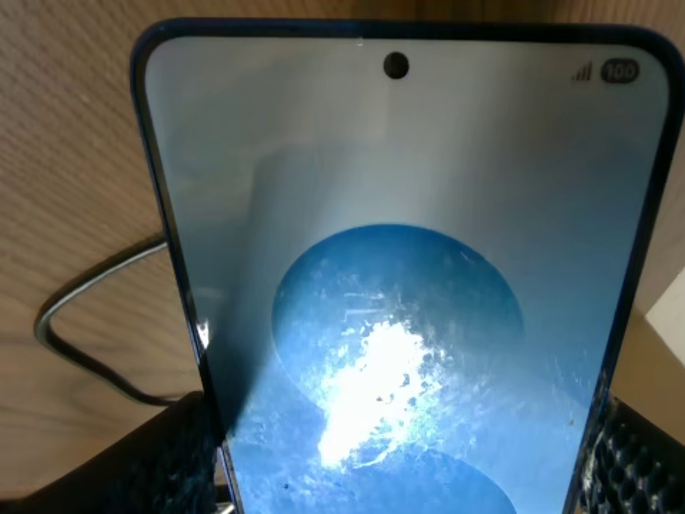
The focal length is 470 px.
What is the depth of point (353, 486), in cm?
9.7
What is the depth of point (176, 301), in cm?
23.8
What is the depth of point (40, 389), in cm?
24.9
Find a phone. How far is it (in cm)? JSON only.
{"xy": [408, 169], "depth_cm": 7.0}
